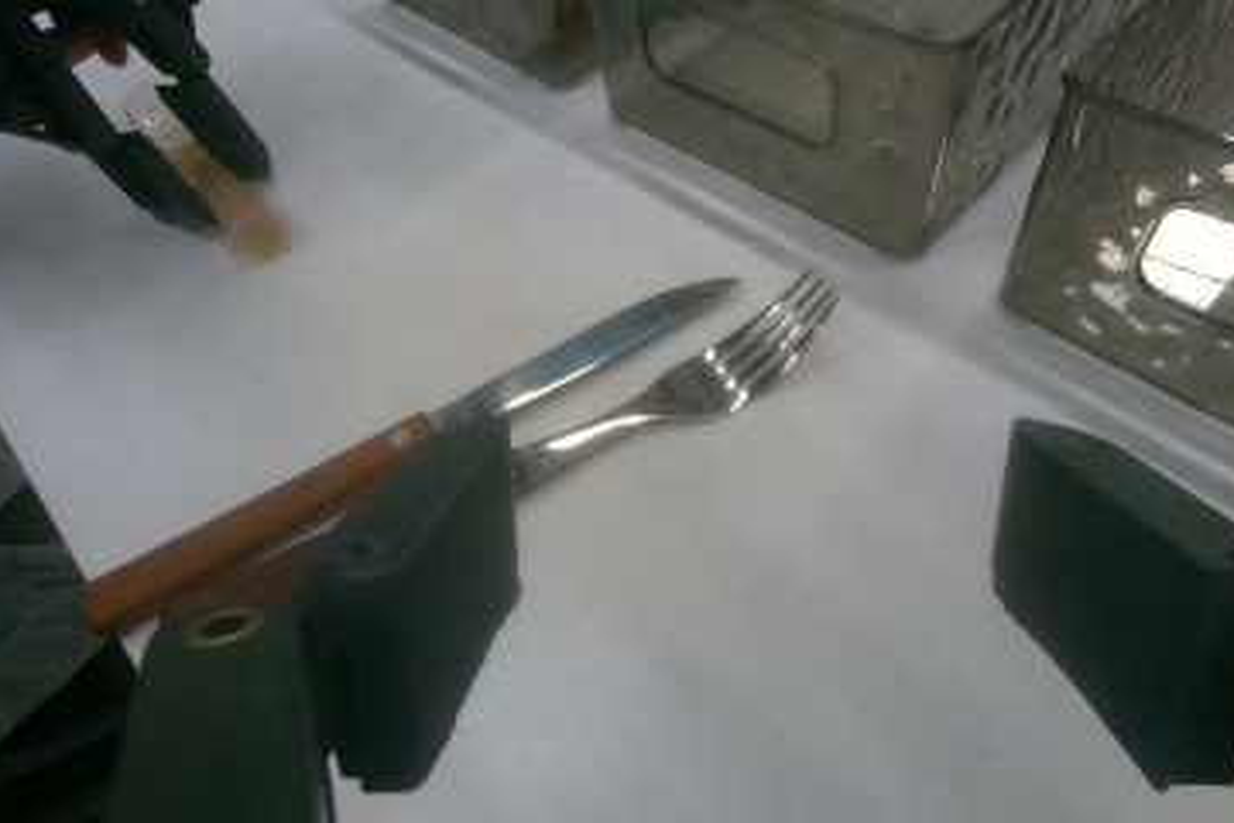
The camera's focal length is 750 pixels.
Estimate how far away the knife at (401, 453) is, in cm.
21.0
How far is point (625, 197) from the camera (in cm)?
28.6
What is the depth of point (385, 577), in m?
0.066
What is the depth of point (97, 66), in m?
0.374
